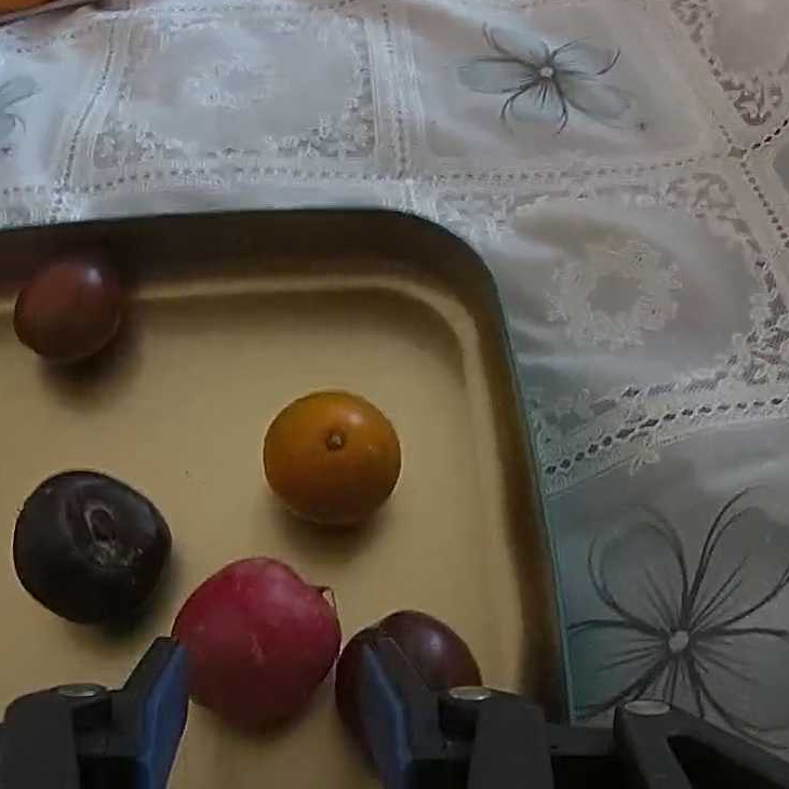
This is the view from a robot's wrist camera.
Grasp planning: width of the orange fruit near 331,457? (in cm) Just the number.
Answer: 3.8
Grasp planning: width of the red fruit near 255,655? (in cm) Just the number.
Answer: 4.0
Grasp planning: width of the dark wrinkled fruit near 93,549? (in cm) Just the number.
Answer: 4.4
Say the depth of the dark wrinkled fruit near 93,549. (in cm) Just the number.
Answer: 20.8
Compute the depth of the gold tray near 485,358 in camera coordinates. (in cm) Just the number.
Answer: 25.3
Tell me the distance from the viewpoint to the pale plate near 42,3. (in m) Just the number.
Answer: 0.389
